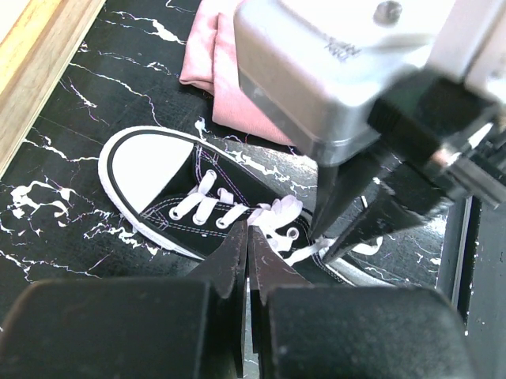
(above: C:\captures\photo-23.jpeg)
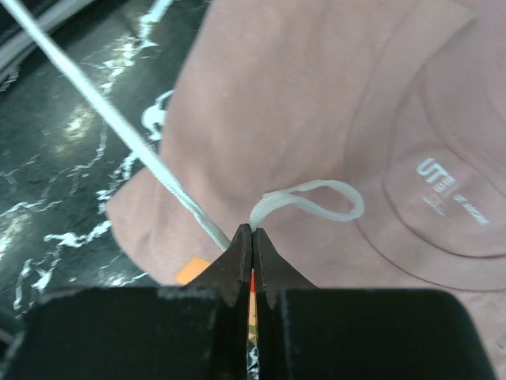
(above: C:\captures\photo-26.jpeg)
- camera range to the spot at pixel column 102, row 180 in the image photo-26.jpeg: 18.6 cm
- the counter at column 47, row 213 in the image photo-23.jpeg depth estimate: 23.4 cm
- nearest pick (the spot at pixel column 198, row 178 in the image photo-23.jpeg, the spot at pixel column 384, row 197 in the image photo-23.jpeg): The spot at pixel column 384, row 197 in the image photo-23.jpeg
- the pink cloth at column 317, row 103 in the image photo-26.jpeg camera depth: 14.6 cm
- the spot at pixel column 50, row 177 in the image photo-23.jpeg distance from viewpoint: 24.0 cm
